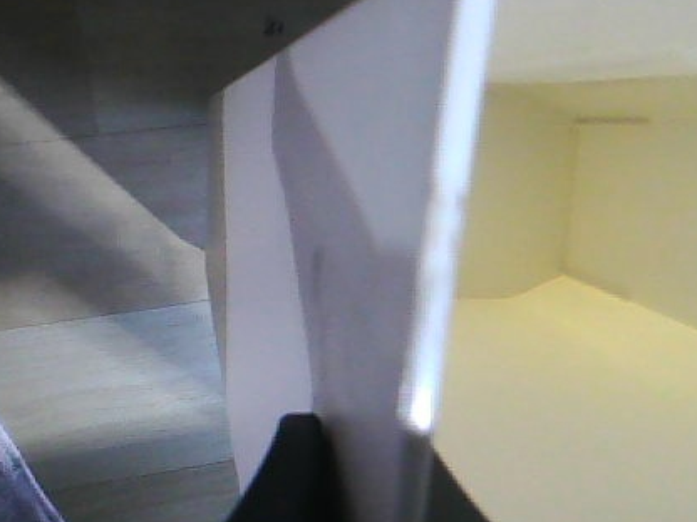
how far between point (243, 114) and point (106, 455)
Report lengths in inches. 16.6 inches
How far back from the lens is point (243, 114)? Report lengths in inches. 10.6 inches
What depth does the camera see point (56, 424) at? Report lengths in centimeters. 60.6 centimeters
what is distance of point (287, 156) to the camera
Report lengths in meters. 0.160 meters
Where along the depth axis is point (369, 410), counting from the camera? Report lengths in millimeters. 98 millimeters
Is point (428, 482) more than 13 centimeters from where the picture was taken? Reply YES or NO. NO
